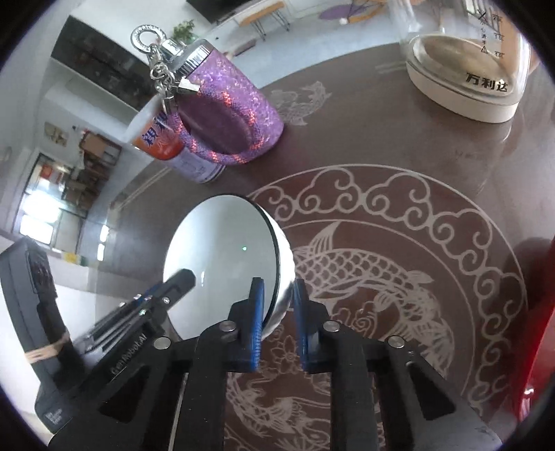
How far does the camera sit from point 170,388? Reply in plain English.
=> Maybe 5.2 cm.
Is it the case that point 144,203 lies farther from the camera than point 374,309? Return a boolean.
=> true
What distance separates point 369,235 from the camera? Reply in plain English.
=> 15.5 cm.
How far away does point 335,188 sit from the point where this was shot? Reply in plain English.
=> Depth: 18.2 cm.
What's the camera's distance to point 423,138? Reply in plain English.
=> Around 14.8 cm.
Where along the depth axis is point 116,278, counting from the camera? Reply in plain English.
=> That's 38.3 cm.
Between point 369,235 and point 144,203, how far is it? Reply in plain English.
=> roughly 41.5 cm
